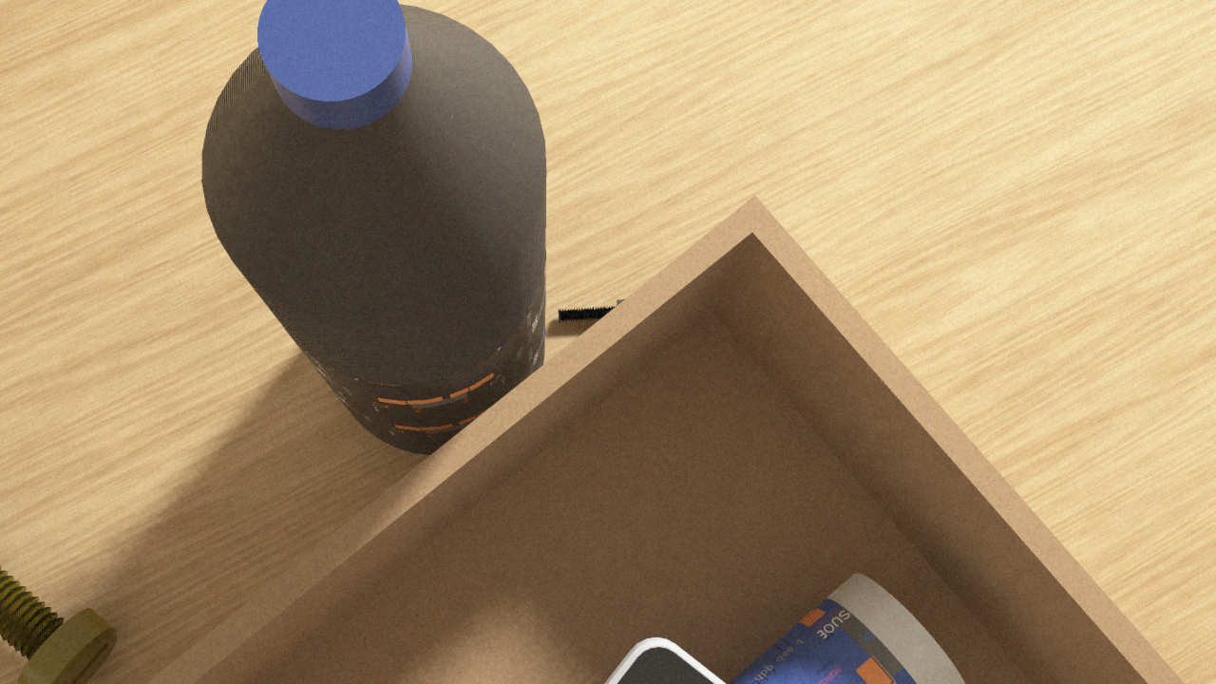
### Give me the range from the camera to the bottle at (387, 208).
33.2 centimetres

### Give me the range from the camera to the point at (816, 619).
53.7 centimetres

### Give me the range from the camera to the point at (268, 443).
58.7 centimetres

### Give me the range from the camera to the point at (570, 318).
59.8 centimetres

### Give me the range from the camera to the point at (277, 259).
35.1 centimetres

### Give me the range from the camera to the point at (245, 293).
60.0 centimetres

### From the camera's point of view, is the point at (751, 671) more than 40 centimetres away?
yes

